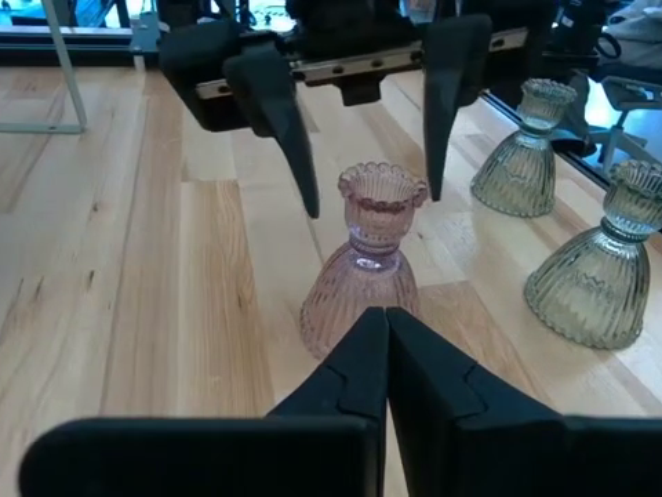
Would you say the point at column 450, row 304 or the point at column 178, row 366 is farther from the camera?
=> The point at column 450, row 304
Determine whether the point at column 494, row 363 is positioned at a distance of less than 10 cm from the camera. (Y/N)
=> N
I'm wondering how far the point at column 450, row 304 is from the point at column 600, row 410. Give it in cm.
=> Roughly 9.6 cm
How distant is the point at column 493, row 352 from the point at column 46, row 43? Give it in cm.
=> Roughly 62.8 cm
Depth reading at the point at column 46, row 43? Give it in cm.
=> Roughly 56.3 cm
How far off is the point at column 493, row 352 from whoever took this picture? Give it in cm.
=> Roughly 24.5 cm
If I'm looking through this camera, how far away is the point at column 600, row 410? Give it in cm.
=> Roughly 21.9 cm
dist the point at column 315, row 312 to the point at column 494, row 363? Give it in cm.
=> Roughly 10.2 cm
